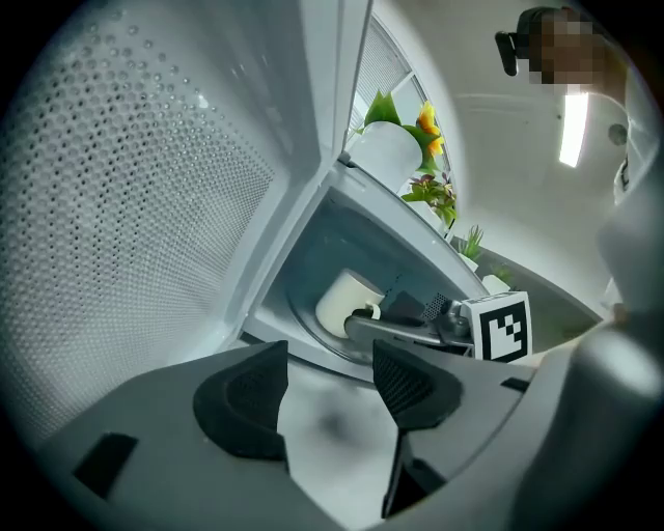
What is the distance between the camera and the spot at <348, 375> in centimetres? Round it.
About 23 centimeters from the camera.

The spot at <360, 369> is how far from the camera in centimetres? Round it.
The depth is 20 centimeters.

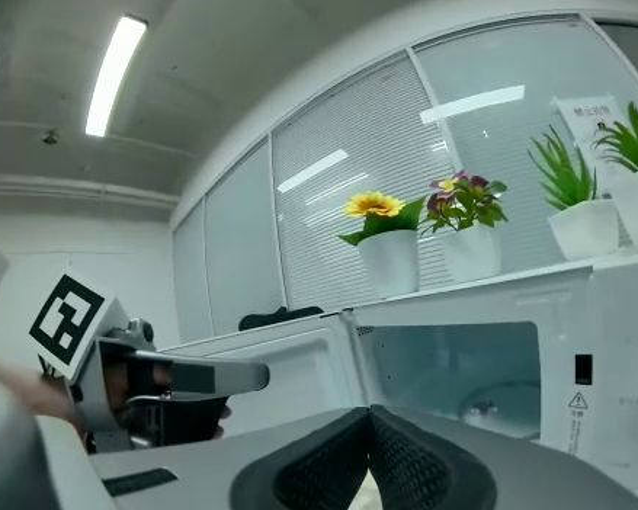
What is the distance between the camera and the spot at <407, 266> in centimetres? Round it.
About 31 centimeters from the camera.

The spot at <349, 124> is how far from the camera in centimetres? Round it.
The depth is 122 centimeters.

